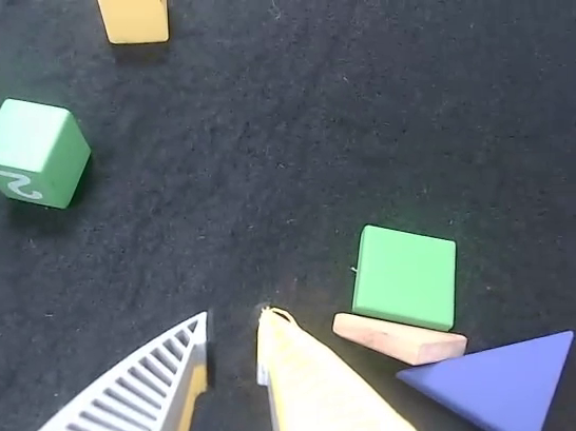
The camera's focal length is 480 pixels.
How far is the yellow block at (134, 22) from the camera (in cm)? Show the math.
Physical size ~ 2.9 cm
Edges: (103, 22), (168, 22)
Size in the image = 168 - 103 = 65 px
Distance from the camera = focal length * physical size / size in the image = 480 * 2.9 / 65 = 21.4 cm
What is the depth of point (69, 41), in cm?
22.9
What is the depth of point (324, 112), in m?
0.211
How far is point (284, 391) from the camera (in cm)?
9.9
